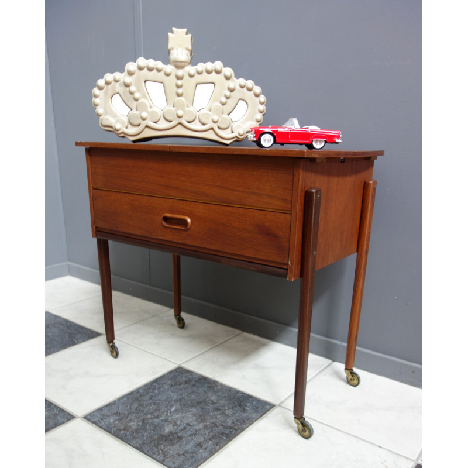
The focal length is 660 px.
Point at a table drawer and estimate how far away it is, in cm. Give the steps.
Location: (196, 176)
Edge pixels: (89, 168), (291, 185)
Apparent size = sqrt((291 - 89)**2 + (185 - 168)**2) = 203 px
Actual size ~ 42.7 cm
Distance from the camera = focal length * actual size / apparent size = 660 * 42.7 / 203 = 138.8 cm
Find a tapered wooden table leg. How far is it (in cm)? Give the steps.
Location: (306, 304)
Edge pixels: (300, 434), (313, 188)
Apparent size = sqrt((313 - 300)**2 + (434 - 188)**2) = 246 px
Actual size ~ 49.9 cm
Distance from the camera = focal length * actual size / apparent size = 660 * 49.9 / 246 = 133.9 cm
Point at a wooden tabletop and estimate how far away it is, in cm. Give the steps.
Location: (238, 151)
Edge pixels: (77, 144), (381, 155)
Apparent size = sqrt((381 - 77)**2 + (155 - 144)**2) = 304 px
Actual size ~ 60.5 cm
Distance from the camera = focal length * actual size / apparent size = 660 * 60.5 / 304 = 131.3 cm
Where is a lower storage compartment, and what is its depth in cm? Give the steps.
Location: (197, 226)
Edge pixels: (93, 208), (288, 241)
Apparent size = sqrt((288 - 93)**2 + (241 - 208)**2) = 198 px
Actual size ~ 42.3 cm
Distance from the camera = focal length * actual size / apparent size = 660 * 42.3 / 198 = 141.0 cm
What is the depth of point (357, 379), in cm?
159.5
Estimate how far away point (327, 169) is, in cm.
133.4
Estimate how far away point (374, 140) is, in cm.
157.5
